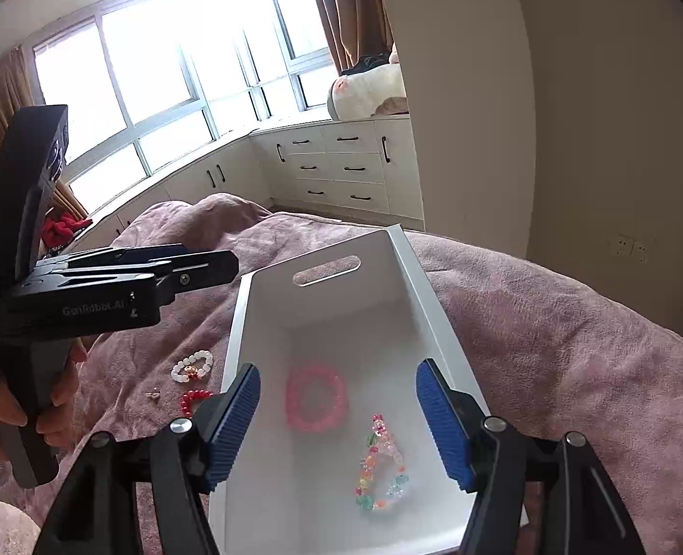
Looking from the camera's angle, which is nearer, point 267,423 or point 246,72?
point 267,423

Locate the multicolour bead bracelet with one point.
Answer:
(381, 465)

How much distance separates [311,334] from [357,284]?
0.276ft

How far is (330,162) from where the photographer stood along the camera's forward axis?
5.170 feet

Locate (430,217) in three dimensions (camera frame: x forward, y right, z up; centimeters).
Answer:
(98.5, 30.8, 20.9)

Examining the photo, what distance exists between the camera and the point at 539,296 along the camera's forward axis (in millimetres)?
295

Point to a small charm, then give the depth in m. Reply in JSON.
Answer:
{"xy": [153, 395], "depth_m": 0.339}

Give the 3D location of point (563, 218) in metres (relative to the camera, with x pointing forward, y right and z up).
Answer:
(0.681, 0.650, 0.178)

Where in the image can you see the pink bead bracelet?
[315,399]

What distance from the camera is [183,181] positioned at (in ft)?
5.346

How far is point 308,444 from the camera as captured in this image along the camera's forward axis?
0.826 feet

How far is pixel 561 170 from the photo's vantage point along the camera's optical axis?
599mm

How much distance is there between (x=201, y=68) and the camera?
1.904m

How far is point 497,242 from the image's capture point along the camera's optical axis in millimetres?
864

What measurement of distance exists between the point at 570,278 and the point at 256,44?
2.890m

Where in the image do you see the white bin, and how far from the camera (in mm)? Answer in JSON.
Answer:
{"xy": [324, 253], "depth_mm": 323}

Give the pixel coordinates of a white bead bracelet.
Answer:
[193, 366]

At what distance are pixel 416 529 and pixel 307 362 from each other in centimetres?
21.7

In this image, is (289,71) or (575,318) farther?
(289,71)

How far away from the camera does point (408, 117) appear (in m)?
1.107

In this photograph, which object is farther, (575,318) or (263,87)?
(263,87)

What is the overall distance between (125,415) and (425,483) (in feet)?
1.353
